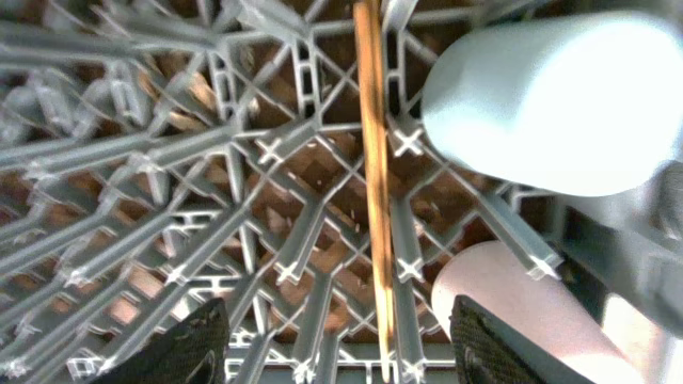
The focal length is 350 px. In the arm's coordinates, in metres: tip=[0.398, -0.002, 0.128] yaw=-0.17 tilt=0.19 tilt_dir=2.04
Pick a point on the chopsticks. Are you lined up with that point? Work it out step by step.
Chopsticks: at (372, 192)
Spot straight below the gripper: (364, 189)
Offset right in the image ≈ 0.005 m
Offset up in the image ≈ -0.002 m
Image right, in the arm's axes = (cos(yaw), sin(yaw)) = (cos(-0.17), sin(-0.17)) = (0.986, -0.169)
Image up, in the arm's axes = (-sin(yaw), cos(yaw)) = (0.169, 0.986)
Move = offset right · image right + offset up · image up = 0.005 · (0.986, -0.169) + (-0.002) · (0.169, 0.986) = (0.005, -0.003) m
Target = tip + move = (0.398, -0.002) + (0.005, -0.003) = (0.403, -0.005) m
Distance to move = √(0.005² + (-0.003)²) = 0.006 m
Lined up (within 0.02 m)? 0.006 < 0.02, so yes
